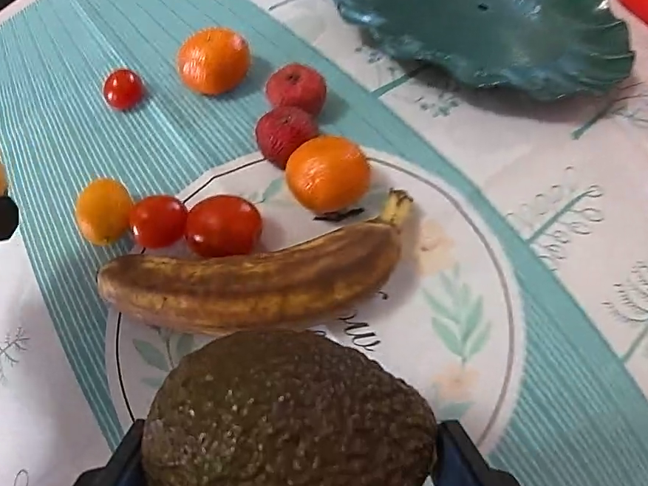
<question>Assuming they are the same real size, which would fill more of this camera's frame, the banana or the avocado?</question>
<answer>The avocado.</answer>
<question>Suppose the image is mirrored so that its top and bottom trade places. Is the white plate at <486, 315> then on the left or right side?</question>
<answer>Right.</answer>
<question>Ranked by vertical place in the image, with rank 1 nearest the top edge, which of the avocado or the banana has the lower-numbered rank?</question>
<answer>The banana.</answer>
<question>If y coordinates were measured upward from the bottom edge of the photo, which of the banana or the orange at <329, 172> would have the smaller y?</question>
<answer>The banana.</answer>
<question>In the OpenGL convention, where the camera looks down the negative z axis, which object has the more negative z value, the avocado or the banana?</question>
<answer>The banana.</answer>
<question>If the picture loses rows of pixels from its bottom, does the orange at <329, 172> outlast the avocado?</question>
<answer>Yes.</answer>
